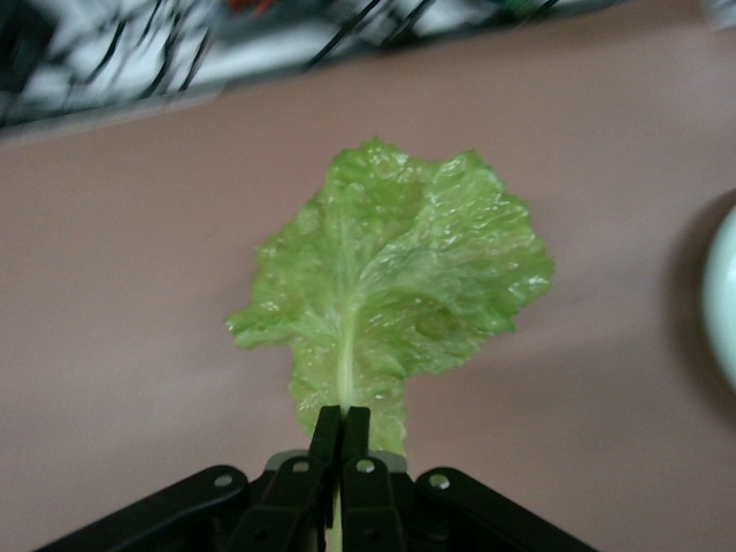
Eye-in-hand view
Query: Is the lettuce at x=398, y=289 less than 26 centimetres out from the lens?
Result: Yes
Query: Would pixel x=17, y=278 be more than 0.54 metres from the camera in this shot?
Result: No
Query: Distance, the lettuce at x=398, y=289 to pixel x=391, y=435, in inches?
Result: About 2.3 inches apart.
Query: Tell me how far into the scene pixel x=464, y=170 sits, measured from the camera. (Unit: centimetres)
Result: Pixel x=464, y=170 sits about 18.5 centimetres away.
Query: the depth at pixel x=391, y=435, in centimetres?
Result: I'd say 17.4 centimetres.
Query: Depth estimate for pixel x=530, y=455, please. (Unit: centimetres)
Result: That's 29.6 centimetres.
